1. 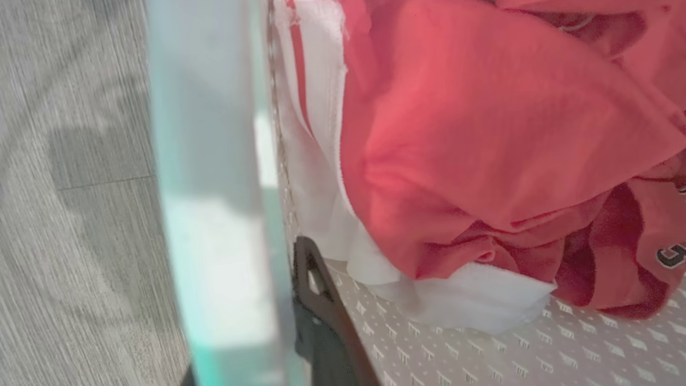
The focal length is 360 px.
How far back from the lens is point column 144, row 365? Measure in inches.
8.7

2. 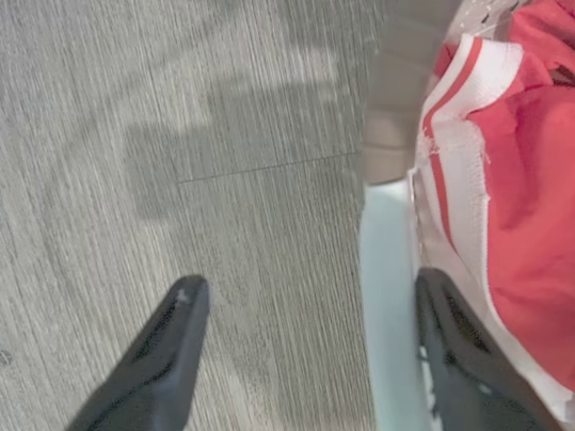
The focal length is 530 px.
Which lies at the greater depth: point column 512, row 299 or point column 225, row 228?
point column 225, row 228

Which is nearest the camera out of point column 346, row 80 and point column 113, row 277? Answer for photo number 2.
point column 346, row 80

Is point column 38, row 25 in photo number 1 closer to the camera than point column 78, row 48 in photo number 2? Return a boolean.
true

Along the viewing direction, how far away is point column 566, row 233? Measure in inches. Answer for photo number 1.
7.5

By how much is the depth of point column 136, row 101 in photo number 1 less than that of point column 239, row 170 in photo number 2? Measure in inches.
3.3

